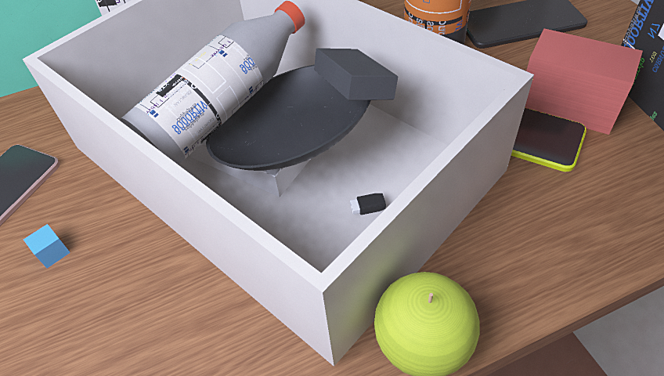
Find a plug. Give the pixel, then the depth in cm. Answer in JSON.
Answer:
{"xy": [368, 204], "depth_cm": 49.9}

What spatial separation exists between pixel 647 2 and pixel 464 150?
0.963ft

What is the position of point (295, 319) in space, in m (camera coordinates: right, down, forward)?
(-0.028, 0.101, 0.411)

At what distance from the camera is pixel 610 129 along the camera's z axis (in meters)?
0.55

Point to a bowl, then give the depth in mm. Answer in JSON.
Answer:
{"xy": [286, 123], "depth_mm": 535}

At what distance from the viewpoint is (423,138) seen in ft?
1.85

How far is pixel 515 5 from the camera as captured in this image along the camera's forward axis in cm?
69.9

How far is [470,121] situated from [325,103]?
0.14 meters

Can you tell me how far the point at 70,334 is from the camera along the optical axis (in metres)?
0.45

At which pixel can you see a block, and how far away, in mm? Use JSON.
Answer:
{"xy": [46, 246], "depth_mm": 481}

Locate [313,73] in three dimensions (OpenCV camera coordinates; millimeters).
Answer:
(-19, -119, 555)

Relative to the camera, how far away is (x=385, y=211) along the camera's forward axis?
1.188 ft

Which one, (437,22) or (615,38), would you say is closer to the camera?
(437,22)

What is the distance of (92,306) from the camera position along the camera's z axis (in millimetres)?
466

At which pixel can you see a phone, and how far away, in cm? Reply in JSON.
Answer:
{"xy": [521, 21], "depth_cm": 67.6}

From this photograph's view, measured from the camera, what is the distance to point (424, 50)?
1.626 feet

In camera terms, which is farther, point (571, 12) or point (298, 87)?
point (571, 12)

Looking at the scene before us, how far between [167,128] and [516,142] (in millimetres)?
341

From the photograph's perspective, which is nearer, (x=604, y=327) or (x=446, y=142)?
(x=446, y=142)

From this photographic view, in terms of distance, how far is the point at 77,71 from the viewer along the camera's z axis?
1.764 feet

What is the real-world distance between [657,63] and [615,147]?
93 mm
